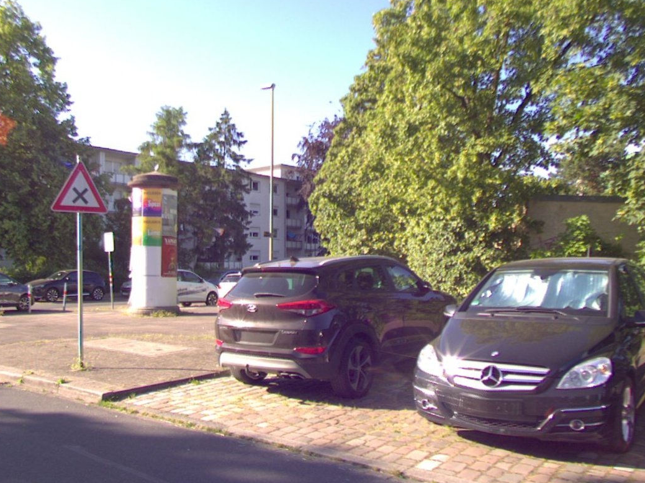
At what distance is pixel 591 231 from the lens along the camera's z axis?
474 inches

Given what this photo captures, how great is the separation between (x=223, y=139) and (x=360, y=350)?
185 feet

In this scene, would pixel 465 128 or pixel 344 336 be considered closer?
pixel 344 336

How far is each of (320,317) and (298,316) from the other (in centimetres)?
24

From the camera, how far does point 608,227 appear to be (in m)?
12.7

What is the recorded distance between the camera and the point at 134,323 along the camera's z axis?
15580 millimetres

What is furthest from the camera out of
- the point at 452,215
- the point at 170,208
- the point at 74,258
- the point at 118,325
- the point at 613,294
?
the point at 74,258

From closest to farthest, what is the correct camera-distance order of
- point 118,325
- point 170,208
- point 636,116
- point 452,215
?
point 636,116
point 452,215
point 118,325
point 170,208

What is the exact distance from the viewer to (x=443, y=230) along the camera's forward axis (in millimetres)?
12939

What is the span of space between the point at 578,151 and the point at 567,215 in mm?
1639

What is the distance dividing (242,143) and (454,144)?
48.1 meters

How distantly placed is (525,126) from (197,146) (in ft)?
116

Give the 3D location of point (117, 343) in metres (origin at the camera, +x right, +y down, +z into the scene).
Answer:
(-3.84, 1.85, 11.25)

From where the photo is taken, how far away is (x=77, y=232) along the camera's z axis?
3680 cm

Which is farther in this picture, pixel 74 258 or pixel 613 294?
pixel 74 258

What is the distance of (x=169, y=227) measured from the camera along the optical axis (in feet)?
60.2

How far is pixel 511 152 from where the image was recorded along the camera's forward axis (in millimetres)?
12918

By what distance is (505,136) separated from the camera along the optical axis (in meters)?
12.8

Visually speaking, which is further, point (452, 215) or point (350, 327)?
point (452, 215)

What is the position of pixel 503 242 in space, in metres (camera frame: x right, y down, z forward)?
(3.93, 0.04, 13.91)

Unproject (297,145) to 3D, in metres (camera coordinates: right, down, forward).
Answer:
(-2.96, -10.57, 70.48)

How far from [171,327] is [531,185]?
850 centimetres

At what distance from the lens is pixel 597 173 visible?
57.3 meters
